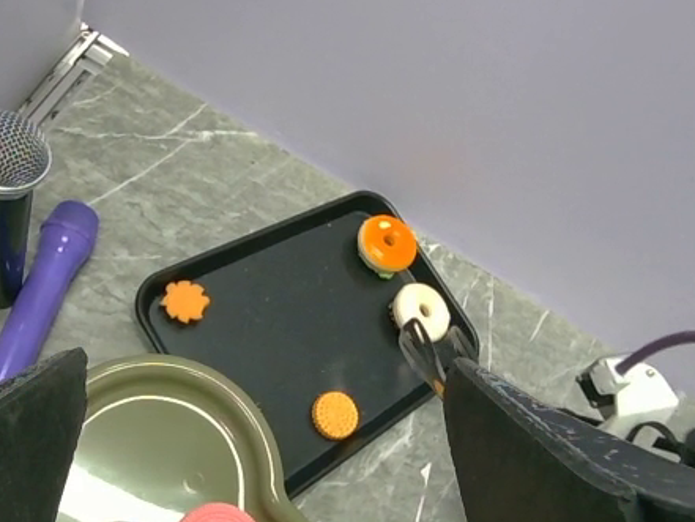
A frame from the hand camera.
line length point (7, 497) to point (615, 114) (millimeters): 636
point (11, 346) compared to point (388, 180), nearer: point (11, 346)
point (465, 123)–point (11, 346) distance (millimeters): 489
Distance (point (388, 180), point (33, 44)) (millimeters): 408
point (615, 114) depth (millimeters): 623
